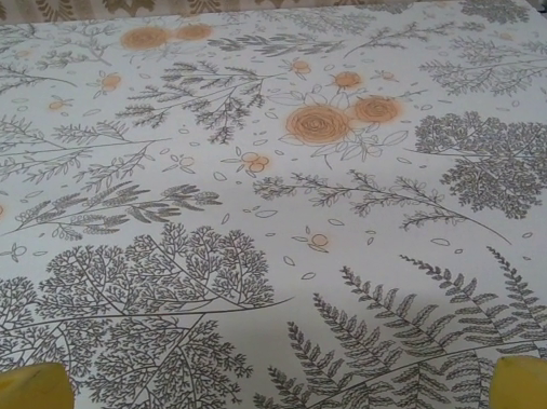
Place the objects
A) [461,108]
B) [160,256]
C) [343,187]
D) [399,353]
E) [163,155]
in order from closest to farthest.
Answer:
[399,353] < [160,256] < [343,187] < [163,155] < [461,108]

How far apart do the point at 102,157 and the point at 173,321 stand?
0.124 meters

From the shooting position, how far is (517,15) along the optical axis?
0.368m

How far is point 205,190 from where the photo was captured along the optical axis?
0.233m

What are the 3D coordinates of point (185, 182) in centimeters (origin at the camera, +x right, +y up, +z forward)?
(-4.9, 1.2, 23.7)

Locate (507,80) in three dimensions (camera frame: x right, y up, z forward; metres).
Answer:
(0.166, 0.088, 0.299)

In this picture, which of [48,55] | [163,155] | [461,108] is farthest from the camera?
[48,55]

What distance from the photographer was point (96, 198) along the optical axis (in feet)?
0.759

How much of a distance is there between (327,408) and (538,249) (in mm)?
129

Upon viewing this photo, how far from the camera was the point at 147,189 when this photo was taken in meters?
0.235

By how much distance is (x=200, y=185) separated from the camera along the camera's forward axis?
0.236 m

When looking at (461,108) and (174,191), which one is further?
(461,108)

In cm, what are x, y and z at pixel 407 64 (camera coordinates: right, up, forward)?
(10.0, 10.5, 31.7)

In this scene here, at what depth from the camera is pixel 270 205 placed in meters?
0.224

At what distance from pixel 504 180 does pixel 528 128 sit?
0.179 ft

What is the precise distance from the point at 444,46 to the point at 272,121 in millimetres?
164

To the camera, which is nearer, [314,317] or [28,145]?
[314,317]

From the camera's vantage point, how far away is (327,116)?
27.6 cm

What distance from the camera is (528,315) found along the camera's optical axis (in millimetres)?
177

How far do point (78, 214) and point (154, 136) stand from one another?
7.0cm

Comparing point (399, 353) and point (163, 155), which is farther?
point (163, 155)

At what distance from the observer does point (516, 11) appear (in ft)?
1.223

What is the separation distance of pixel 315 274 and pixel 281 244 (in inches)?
0.92
